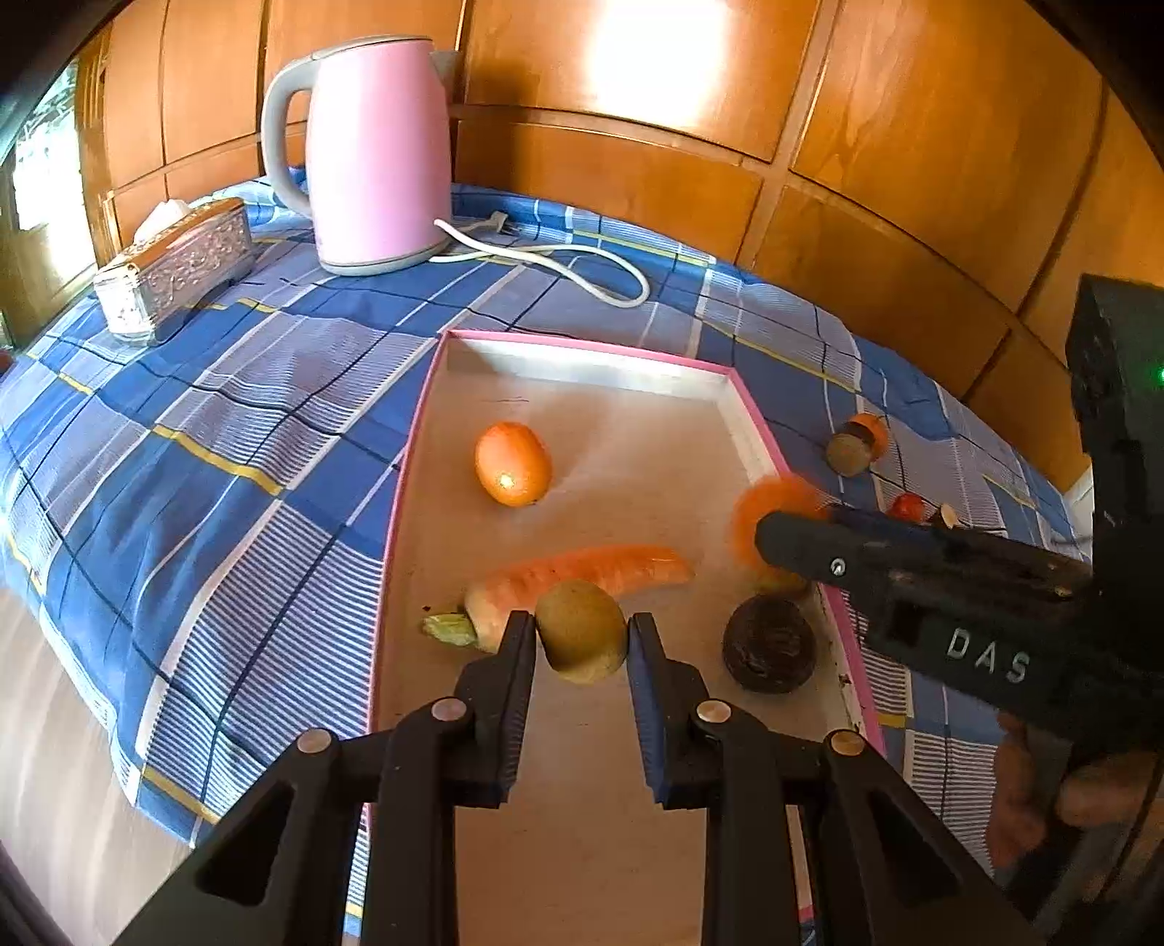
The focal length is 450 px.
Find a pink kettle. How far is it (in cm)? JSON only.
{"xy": [371, 152], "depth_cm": 26.2}
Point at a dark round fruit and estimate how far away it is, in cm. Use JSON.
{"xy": [769, 643], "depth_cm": 16.4}
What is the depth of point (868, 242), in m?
0.373
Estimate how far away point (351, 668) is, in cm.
15.4
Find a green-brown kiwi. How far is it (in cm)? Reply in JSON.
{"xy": [582, 641], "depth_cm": 10.9}
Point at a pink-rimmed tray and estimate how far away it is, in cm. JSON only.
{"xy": [582, 349], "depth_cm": 26.1}
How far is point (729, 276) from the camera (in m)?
0.455
